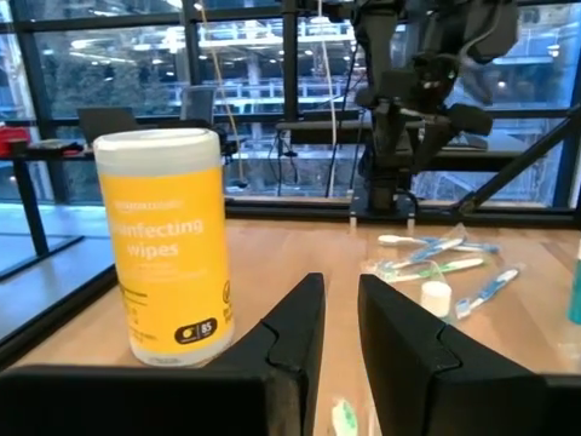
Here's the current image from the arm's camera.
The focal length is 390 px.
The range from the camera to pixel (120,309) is 48.4 cm.
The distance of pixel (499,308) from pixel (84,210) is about 436.8 cm.
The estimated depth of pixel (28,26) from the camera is 363.4 cm.
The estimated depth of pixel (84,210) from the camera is 410.8 cm.
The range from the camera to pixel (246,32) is 334.4 cm.
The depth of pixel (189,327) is 36.6 cm.
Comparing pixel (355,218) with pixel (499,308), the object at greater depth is pixel (355,218).
